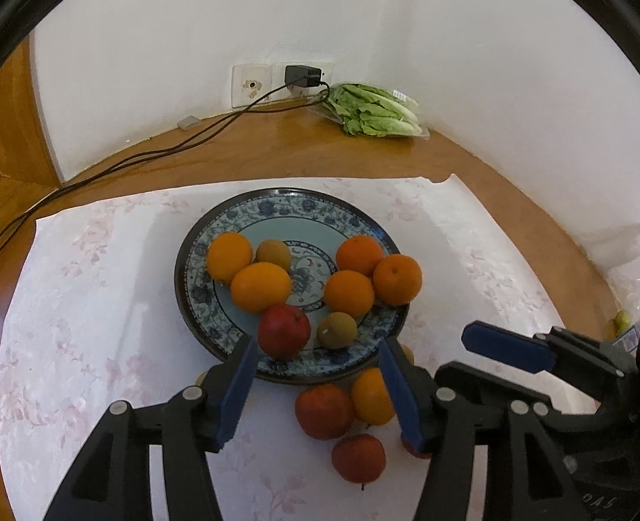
more remote of pixel (495, 252) and pixel (325, 416) = pixel (495, 252)
pixel (254, 117) vs pixel (173, 211) depth delta = 184 mm
est. distance pixel (495, 252) to pixel (325, 416) = 279 mm
